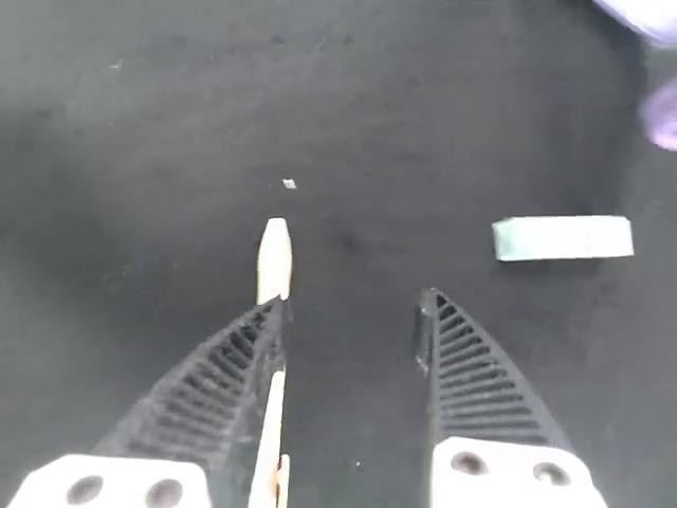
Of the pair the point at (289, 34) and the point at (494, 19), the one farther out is the point at (494, 19).
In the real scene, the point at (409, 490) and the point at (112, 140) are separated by 17cm, point to point.
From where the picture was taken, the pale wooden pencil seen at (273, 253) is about 18cm away.
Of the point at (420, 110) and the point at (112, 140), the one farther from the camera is the point at (420, 110).
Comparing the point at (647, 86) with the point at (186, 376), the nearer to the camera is the point at (186, 376).
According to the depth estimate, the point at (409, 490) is 18cm from the camera.
